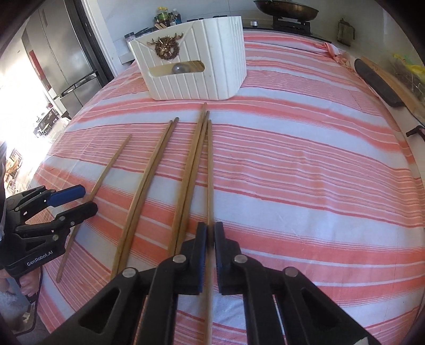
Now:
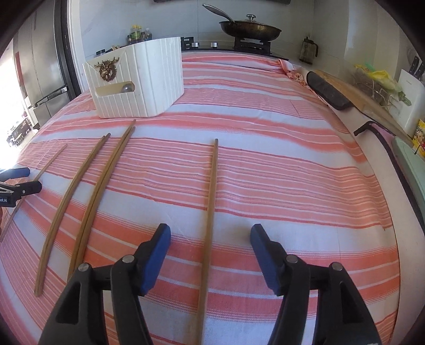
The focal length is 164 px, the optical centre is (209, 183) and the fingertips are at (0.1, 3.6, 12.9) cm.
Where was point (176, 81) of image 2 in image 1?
[242, 61]
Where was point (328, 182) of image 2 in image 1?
[391, 182]
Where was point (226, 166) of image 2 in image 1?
[319, 162]
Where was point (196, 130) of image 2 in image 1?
[280, 119]
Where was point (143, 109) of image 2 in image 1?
[213, 91]
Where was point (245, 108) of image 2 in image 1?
[316, 98]
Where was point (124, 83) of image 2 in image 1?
[189, 63]
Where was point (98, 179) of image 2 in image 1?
[184, 173]
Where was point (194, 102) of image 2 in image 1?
[264, 86]
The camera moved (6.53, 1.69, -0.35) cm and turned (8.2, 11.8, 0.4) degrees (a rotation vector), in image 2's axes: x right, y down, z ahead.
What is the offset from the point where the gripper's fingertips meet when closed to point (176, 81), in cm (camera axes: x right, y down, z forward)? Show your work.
In image 1: (242, 61)
Lens distortion: too large to triangulate
Estimated depth ≈ 24.6 cm
Right of the camera ≈ -5.9 cm
Down from the camera ≈ -18.3 cm
Offset = (right, down, depth) − fingertips = (-5.9, -18.3, 24.6) − (0.1, 3.6, 12.9) = (-6.0, -21.9, 11.7) cm
Between the fingers? no
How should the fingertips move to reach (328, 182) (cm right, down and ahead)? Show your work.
In image 1: (391, 182)
Lens distortion: too large to triangulate
Estimated depth ≈ 14.9 cm
Right of the camera ≈ 13.4 cm
Down from the camera ≈ -0.2 cm
Offset = (right, down, depth) − fingertips = (13.4, -0.2, 14.9) − (0.1, 3.6, 12.9) = (13.3, -3.8, 2.0) cm
Between the fingers? no
